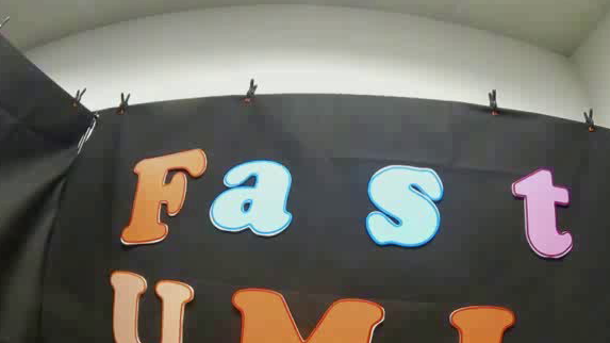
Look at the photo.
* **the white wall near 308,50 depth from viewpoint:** 153.9 centimeters
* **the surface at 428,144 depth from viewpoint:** 82.8 centimeters
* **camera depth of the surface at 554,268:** 60.5 centimeters
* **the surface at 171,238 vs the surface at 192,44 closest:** The surface at 171,238
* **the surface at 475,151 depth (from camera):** 78.8 centimeters
